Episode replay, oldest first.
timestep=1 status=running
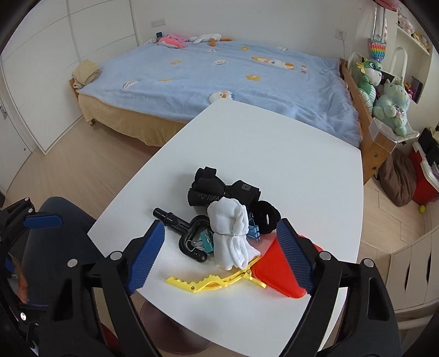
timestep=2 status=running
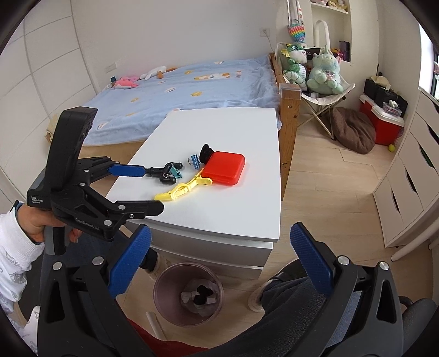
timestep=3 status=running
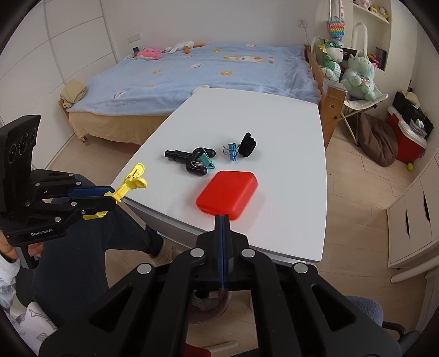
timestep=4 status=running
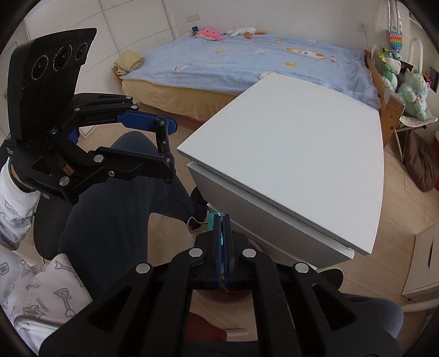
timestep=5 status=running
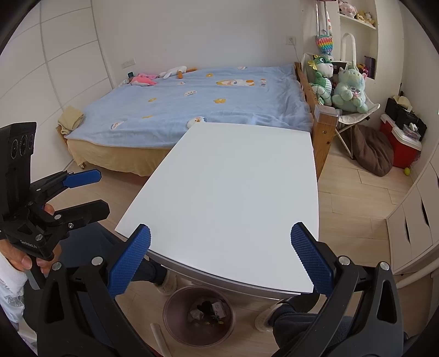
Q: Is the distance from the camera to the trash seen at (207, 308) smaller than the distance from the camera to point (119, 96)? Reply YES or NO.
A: YES
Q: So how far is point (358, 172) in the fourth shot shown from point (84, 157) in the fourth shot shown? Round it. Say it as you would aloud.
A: thirty-three centimetres
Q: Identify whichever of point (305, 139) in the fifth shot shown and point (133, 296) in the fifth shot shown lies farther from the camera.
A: point (133, 296) in the fifth shot shown
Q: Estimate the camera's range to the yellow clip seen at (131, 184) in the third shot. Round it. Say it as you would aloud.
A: seventeen centimetres
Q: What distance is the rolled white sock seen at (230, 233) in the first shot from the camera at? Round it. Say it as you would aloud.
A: fifteen centimetres
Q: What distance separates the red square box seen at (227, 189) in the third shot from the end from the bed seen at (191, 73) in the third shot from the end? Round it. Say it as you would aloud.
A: eighty-five centimetres
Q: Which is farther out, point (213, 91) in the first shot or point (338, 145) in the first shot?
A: point (213, 91) in the first shot
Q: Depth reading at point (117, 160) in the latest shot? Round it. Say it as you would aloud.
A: eighty-six centimetres
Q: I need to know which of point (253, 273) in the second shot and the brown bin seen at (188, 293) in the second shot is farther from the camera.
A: the brown bin seen at (188, 293) in the second shot
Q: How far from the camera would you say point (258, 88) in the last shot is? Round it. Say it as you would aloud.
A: ninety-two centimetres
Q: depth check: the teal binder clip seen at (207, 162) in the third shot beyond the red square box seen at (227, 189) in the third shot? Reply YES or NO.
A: YES
